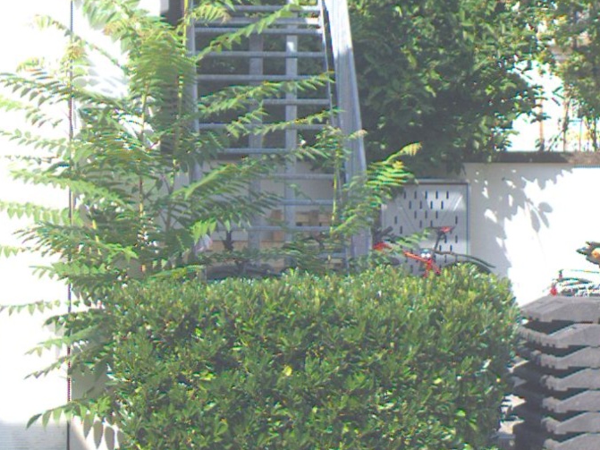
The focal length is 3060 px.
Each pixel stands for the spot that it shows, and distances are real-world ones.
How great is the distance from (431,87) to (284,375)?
12.8 meters

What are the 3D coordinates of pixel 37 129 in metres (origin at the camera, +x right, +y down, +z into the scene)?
(-1.58, -0.57, 18.41)

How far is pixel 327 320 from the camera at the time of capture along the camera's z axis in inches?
622

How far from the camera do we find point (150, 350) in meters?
15.9

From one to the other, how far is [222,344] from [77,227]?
205 centimetres

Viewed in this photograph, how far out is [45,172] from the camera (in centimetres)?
1838

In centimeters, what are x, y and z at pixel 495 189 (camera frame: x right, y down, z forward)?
(183, -34, 2876)

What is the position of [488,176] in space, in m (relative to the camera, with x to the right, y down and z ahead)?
(1.80, -0.46, 29.38)

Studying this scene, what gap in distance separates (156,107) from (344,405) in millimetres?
2606

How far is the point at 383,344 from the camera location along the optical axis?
15817mm

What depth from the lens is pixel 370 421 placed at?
15.9 metres

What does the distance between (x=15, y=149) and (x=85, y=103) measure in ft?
1.72

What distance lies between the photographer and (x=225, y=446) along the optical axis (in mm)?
15772

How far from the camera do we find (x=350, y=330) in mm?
15841

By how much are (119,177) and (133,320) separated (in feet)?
3.61

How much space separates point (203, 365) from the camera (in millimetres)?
15842

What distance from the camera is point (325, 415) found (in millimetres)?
15765
